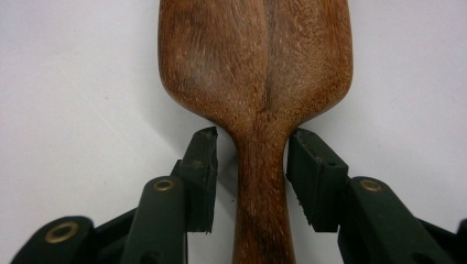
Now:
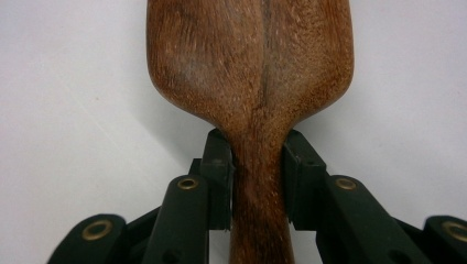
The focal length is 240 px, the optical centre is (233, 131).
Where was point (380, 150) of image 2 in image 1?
[379, 150]
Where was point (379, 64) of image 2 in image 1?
[377, 69]
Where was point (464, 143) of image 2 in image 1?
[459, 145]
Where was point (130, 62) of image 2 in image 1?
[139, 64]
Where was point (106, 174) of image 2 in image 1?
[114, 170]
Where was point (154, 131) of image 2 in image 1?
[162, 130]
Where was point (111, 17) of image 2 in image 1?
[122, 21]
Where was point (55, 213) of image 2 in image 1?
[63, 208]
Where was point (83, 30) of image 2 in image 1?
[94, 33]
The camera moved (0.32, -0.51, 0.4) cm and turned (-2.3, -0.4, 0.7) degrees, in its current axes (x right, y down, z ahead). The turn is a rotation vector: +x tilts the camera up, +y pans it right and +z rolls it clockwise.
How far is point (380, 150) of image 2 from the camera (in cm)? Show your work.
In image 1: (379, 150)
Lens distortion: small
Corrected for the turn = (379, 150) rotated by (2.3, 0.4, -0.7) degrees = (381, 139)
Shift in y = 139 - 150 = -11 px
Pixels from centre = 139 - 131 = 8 px
Depth = (focal length * move down - pixels from centre * move ahead) / shift = (240 * (-0.51) - 8 * 0.4) / (-11) = (-122.4 - 3.2) / (-11) = -125.6 / (-11) = 11.4 cm
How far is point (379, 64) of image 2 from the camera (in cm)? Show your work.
In image 1: (377, 69)
Lens distortion: small
Corrected for the turn = (377, 69) rotated by (2.3, 0.4, -0.7) degrees = (380, 57)
Shift in y = 57 - 64 = -7 px, too small to triangulate
Depth ≈ 12.8 cm
